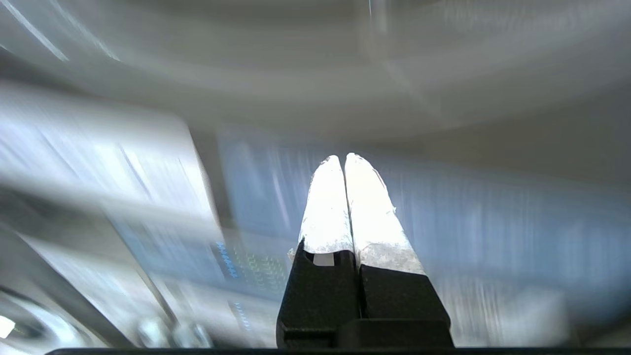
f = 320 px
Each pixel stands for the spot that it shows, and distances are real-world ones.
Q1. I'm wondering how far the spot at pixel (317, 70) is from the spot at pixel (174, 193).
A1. About 5.5 inches

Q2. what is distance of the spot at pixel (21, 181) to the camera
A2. About 10.6 inches

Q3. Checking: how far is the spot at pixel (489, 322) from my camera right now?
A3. About 11.3 inches

